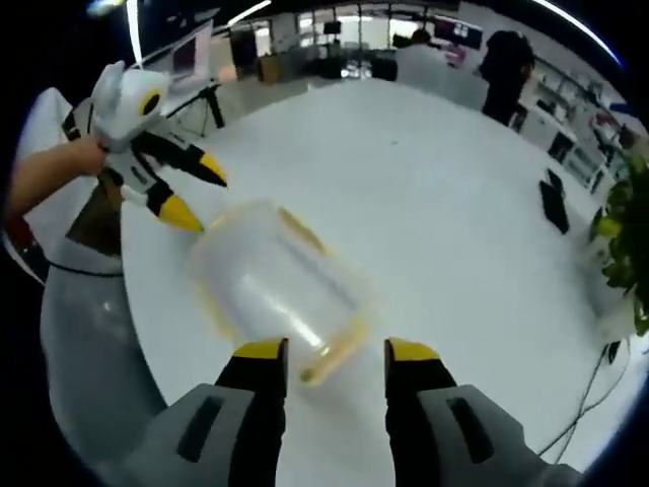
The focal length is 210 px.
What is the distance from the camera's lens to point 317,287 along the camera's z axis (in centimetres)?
23.5

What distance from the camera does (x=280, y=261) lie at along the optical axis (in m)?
0.257

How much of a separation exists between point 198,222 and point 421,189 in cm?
31.3

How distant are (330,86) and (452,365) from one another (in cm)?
96.0

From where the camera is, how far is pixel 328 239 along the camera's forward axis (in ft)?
0.886

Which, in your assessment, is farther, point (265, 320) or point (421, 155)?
point (421, 155)

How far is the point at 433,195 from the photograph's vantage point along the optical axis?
0.309 m

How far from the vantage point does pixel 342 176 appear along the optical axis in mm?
342

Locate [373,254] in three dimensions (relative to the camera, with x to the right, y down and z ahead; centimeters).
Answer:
(5.0, 1.1, 25.5)

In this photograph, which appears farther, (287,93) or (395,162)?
(287,93)

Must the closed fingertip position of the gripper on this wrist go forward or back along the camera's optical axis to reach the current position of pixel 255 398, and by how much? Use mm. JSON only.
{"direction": "back", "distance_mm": 75}

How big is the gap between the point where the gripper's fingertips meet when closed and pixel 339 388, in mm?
92

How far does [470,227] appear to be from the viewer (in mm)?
269

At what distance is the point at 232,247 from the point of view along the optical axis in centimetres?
27.3

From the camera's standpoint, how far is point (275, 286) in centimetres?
23.8

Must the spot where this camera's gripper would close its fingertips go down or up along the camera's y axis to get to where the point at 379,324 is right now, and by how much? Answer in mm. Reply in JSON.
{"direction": "down", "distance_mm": 26}

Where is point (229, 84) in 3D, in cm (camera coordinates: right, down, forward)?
(-282.6, -442.3, 419.3)

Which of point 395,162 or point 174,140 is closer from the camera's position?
point 174,140

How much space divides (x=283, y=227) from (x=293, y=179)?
4.16 inches

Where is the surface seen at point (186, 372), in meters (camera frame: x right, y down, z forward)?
(-0.172, 0.150, 0.176)

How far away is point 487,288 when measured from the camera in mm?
215

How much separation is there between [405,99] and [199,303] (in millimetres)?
806

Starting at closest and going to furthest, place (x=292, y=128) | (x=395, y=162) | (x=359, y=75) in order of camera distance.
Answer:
1. (x=395, y=162)
2. (x=292, y=128)
3. (x=359, y=75)

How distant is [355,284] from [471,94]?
3.270 ft

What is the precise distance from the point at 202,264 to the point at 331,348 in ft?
0.673

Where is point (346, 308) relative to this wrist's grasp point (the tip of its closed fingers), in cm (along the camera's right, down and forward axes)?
(0.3, 1.2, 9.1)

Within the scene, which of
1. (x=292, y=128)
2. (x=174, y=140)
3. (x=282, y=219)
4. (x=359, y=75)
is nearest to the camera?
(x=174, y=140)
